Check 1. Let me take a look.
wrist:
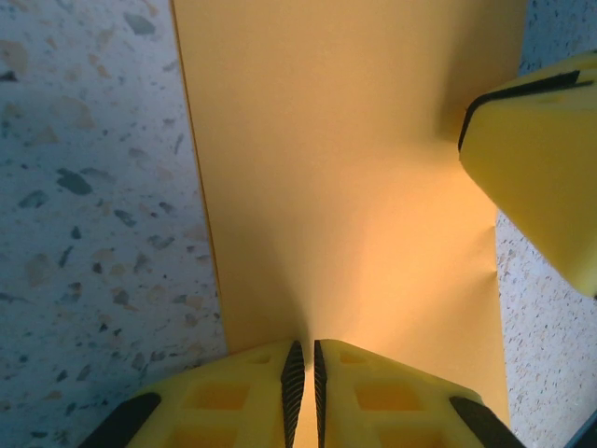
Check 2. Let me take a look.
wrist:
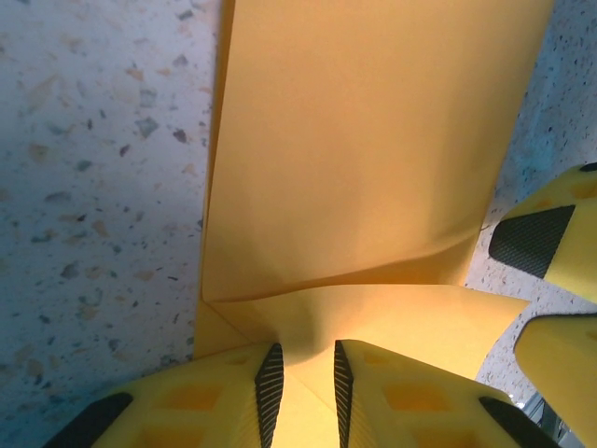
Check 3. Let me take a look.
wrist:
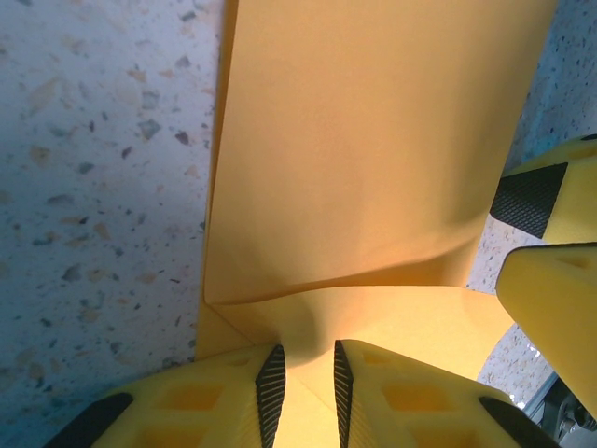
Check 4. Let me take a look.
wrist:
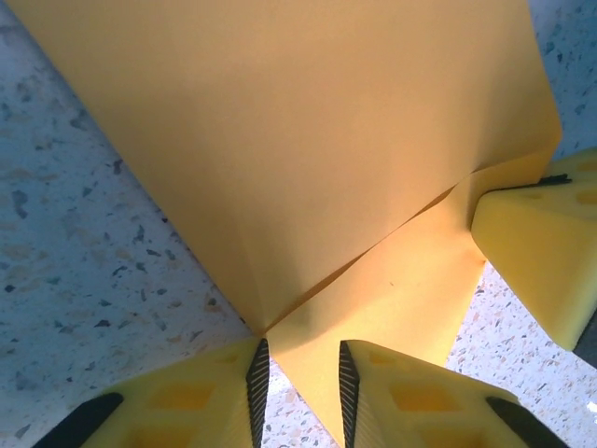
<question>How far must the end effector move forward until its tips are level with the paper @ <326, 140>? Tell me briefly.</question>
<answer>1.5 cm forward.</answer>
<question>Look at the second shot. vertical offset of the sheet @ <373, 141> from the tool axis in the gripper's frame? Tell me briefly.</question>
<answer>Looks like 5.0 cm up.</answer>
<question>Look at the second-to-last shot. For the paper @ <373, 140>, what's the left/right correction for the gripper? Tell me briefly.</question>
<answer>It comes to 1.7 cm right.</answer>
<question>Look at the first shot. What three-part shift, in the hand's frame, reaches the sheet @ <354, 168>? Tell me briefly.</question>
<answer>1.2 cm right, 4.5 cm up and 1.6 cm forward.</answer>
